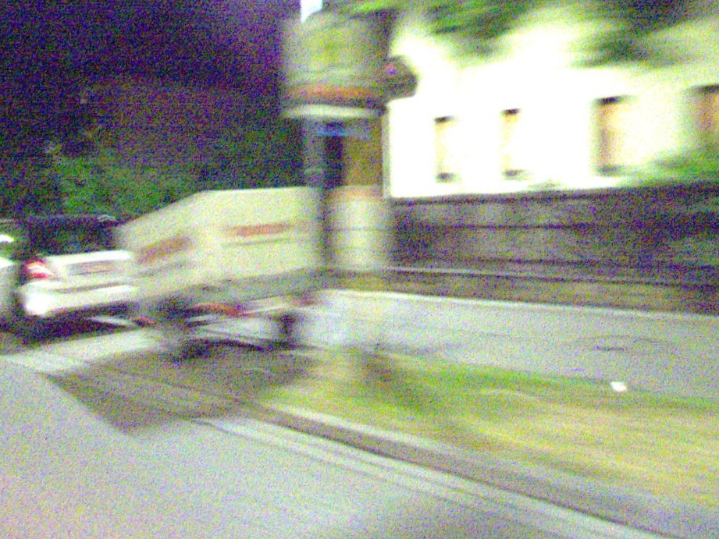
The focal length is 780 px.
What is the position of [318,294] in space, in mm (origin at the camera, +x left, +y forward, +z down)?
(403, 8364, 248)

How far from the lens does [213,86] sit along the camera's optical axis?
32696mm

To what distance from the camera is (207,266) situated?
7.79 metres

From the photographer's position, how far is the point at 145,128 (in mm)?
31702

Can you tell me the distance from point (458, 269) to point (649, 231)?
3.32 meters

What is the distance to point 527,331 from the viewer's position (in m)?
8.45

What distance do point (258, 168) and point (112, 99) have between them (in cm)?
1275

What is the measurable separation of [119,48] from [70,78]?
602 cm

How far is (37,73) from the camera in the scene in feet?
90.0

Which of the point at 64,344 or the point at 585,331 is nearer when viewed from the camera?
the point at 585,331

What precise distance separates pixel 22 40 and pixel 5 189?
4.95 m

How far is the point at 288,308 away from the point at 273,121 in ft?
47.9

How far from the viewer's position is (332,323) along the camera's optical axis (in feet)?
33.0

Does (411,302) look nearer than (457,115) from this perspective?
Yes

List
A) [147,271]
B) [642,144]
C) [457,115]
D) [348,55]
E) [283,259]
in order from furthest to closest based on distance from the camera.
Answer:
[457,115] → [642,144] → [147,271] → [283,259] → [348,55]

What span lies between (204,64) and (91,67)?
4.86 m

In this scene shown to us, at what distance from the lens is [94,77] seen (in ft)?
102

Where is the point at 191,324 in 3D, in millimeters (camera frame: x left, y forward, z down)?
(1627, 8170, 517)

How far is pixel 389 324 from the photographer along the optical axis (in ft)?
31.4

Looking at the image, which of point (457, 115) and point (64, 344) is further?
point (457, 115)

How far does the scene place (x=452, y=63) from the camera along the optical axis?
614 inches

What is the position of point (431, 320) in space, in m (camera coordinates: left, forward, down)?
(-0.91, 9.70, 0.62)

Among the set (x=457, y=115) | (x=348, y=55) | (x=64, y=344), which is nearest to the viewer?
(x=348, y=55)
